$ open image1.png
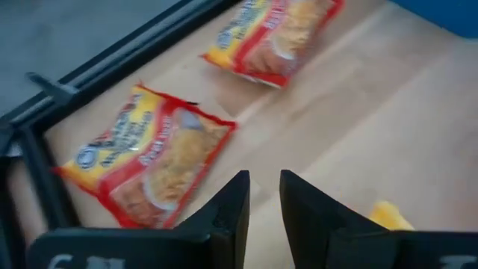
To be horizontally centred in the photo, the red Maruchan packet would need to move right.
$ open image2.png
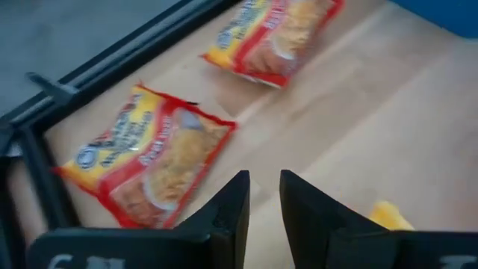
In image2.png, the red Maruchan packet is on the left.
